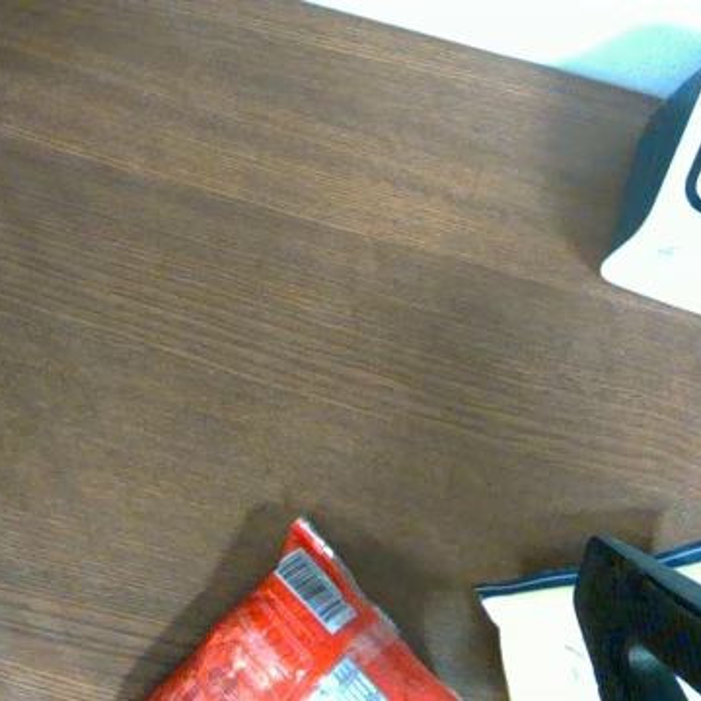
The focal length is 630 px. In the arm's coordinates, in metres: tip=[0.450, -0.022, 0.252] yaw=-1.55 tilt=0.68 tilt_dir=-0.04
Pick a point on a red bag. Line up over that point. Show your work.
Red bag: at (304, 645)
Where the gripper would land: (244, 517)
Gap right in the image ≈ 0.030 m
Gap up in the image ≈ -0.057 m
Image right, in the arm's axes = (cos(yaw), sin(yaw)) = (cos(-1.55), sin(-1.55)) = (0.021, -1.000)
Image up, in the arm's axes = (-sin(yaw), cos(yaw)) = (1.000, 0.021)
Move = gap right × image right + gap up × image up = 0.030 × (0.021, -1.000) + (-0.057) × (1.000, 0.021) = (-0.056, -0.031) m
Goal = tip + move = (0.450, -0.022) + (-0.056, -0.031) = (0.394, -0.053) m
Distance to move = √((-0.056)² + (-0.031)²) = 0.064 m
Lined up before moving (within 0.02 m)? 0.064 ≥ 0.02, so no
